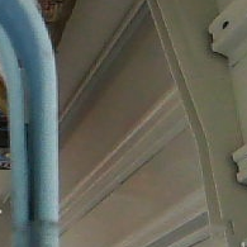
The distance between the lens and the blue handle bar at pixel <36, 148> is 10.6 cm.
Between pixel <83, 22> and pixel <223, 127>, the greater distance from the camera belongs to pixel <83, 22>.
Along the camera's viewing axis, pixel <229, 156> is 52.3 cm out.
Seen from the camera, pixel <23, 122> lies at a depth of 10.4 cm.
